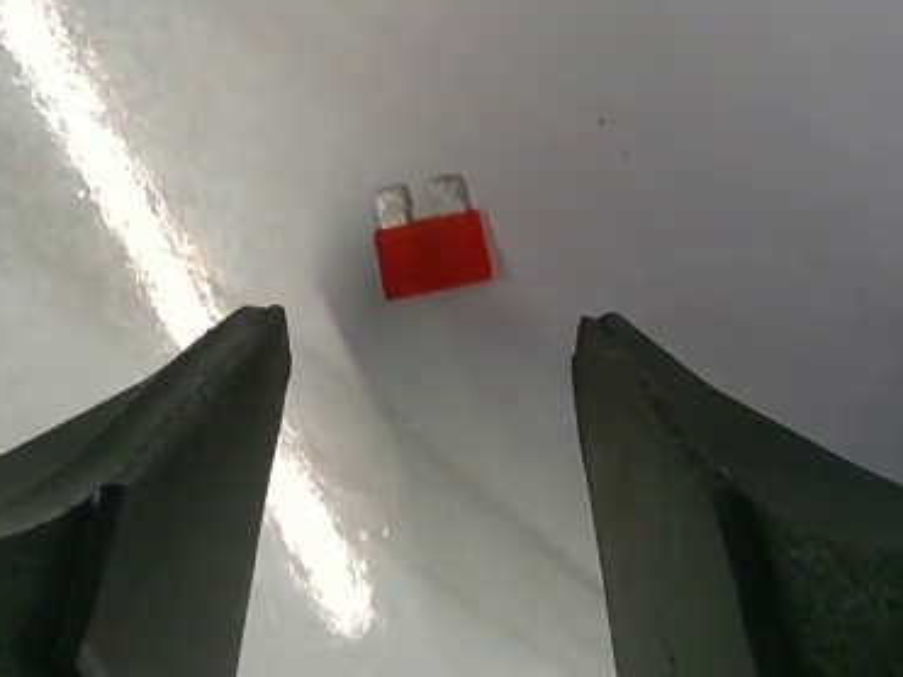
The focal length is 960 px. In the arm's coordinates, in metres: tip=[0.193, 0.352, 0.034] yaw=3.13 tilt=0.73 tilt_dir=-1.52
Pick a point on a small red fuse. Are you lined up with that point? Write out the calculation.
Small red fuse: at (436, 252)
Where the gripper would land if lowered vertically: (421, 302)
Offset right in the picture ≈ 0.003 m
Offset up in the picture ≈ 0.009 m
Picture right, in the arm's axes = (cos(yaw), sin(yaw)) = (cos(3.13), sin(3.13)) = (-1.000, 0.012)
Picture up, in the arm's axes = (-sin(yaw), cos(yaw)) = (-0.012, -1.000)
Move = offset right × picture right + offset up × picture up = 0.003 × (-1.000, 0.012) + 0.009 × (-0.012, -1.000) = (-0.003, -0.009) m
Target = tip + move = (0.193, 0.352) + (-0.003, -0.009) = (0.190, 0.343) m
Length of the move = √((-0.003)² + (-0.009)²) = 0.009 m
Lined up (within 0.02 m)? 0.009 < 0.02, so yes
